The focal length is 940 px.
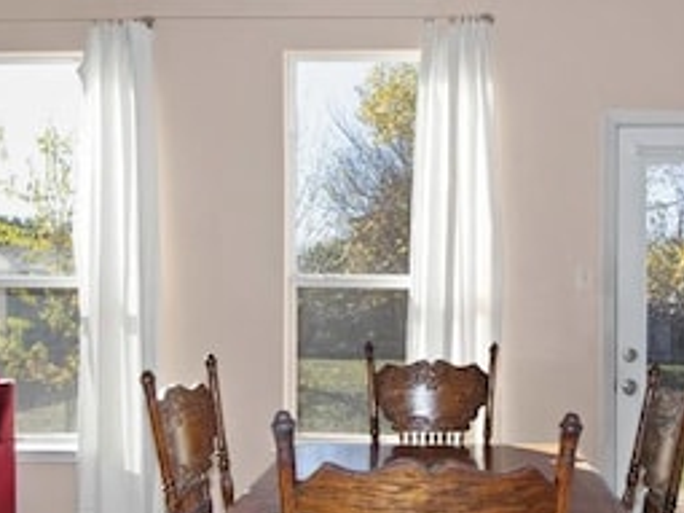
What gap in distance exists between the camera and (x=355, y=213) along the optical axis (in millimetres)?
4549

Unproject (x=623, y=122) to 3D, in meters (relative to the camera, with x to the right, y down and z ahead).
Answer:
(1.32, -0.62, 4.33)

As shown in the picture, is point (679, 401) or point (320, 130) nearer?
point (679, 401)

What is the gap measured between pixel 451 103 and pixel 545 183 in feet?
1.88

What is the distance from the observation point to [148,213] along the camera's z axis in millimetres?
4476

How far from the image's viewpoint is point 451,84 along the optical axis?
14.1 feet

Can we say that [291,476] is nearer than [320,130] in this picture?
Yes

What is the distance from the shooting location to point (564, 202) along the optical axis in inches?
170

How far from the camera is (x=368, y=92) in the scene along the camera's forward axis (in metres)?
4.57

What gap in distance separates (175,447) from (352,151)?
250cm

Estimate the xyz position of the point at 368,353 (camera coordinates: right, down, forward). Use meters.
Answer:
(0.10, 0.35, 3.39)

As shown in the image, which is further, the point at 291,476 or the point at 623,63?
the point at 623,63

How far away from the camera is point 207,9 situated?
4616 millimetres

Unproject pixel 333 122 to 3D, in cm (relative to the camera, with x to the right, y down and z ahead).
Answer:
(-3, -64, 459)

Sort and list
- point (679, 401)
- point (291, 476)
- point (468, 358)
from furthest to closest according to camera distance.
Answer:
point (468, 358)
point (679, 401)
point (291, 476)

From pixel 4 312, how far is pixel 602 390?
9.57 feet

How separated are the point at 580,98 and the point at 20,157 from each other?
2.72 metres

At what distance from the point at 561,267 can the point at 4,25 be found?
291 cm

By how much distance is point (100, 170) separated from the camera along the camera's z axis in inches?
176

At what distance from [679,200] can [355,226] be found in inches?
60.3

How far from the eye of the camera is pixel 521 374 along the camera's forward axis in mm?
4304

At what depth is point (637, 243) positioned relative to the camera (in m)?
4.29

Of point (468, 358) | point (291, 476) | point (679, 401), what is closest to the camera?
point (291, 476)
